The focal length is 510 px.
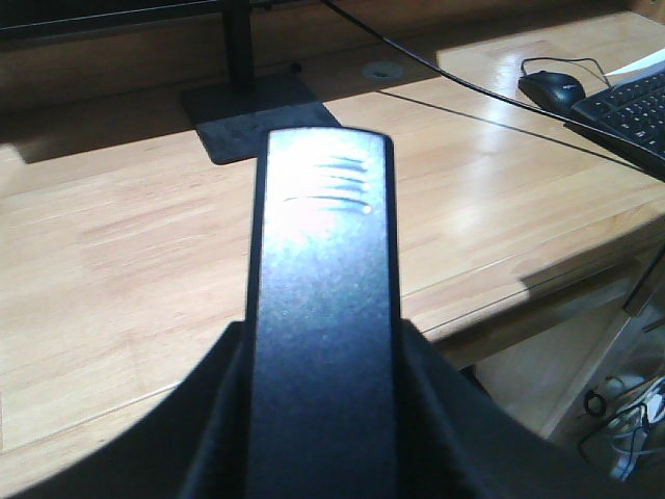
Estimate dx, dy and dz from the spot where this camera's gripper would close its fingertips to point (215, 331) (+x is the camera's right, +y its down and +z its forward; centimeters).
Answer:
(-8.9, 5.8, 30.3)

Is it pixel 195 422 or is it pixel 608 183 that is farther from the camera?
pixel 608 183

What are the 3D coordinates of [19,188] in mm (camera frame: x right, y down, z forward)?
(-329, -39, 560)

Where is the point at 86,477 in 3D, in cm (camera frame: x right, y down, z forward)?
(-2.8, 3.0, 6.2)

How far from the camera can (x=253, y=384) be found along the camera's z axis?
8.7 cm

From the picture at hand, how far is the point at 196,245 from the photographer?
0.496 m

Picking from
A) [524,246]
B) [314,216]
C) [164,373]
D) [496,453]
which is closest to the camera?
[496,453]

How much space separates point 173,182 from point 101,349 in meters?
0.219

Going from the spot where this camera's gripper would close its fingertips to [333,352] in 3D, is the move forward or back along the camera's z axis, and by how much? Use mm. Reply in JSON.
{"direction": "back", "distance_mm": 28}

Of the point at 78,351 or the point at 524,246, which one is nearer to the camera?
the point at 78,351

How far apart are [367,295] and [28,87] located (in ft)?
2.313

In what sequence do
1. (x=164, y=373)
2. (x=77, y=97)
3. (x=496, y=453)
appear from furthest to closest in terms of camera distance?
(x=77, y=97)
(x=164, y=373)
(x=496, y=453)

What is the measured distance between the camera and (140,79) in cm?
71.6

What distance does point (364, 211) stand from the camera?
0.108 m

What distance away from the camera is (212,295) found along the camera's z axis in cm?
45.0

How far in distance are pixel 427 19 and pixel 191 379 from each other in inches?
35.25

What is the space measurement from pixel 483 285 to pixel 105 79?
553mm

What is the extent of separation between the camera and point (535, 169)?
0.610m

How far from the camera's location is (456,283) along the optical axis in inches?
18.51

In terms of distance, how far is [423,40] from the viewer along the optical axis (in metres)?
0.874

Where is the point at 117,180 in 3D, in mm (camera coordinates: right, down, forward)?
(-228, -49, 575)

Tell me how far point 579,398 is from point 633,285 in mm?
406

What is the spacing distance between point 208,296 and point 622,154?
522 millimetres

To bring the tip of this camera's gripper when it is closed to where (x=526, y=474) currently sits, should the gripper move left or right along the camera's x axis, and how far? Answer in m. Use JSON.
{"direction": "right", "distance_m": 0.024}

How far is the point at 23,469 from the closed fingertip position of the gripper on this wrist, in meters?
0.325

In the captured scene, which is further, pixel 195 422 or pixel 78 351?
pixel 78 351

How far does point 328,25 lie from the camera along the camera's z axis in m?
0.796
